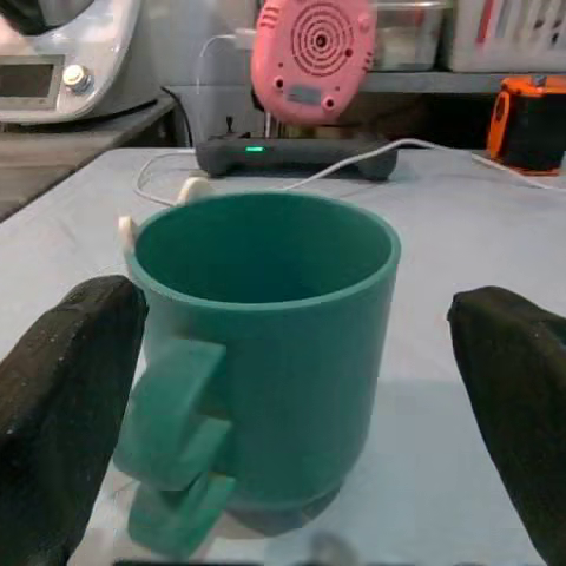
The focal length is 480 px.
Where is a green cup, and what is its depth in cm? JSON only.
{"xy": [296, 383], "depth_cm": 12.2}
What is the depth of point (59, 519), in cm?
6.6
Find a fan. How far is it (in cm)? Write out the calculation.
Position in the image: (315, 44)
Opposite edges: (252, 62), (372, 62)
Size in pixels = 372 - 252 = 120 px
True size ~ 13.1 cm
Depth = focal length * true size / size in pixels = 480 * 13.1 / 120 = 52.4 cm
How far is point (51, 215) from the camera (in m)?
0.42
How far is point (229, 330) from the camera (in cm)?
11.3
